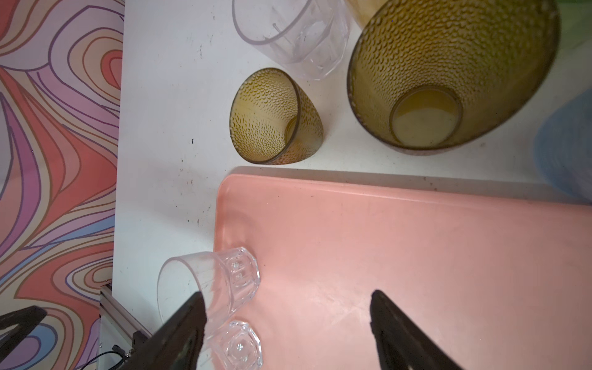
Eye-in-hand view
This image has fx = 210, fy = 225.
Taken left-right from the claw, the salmon-pink tray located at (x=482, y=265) is located 14.7 centimeters right.
To reach the dimpled olive-brown tumbler located at (x=414, y=88), the hand has to go right.
The salmon-pink tray lies ahead of the gripper tips, along the gripper axis, by 5.3 centimeters.
In the pointing direction, the distance still to close between the jaws and the dimpled olive-brown tumbler located at (x=414, y=88) is 12.9 centimeters.
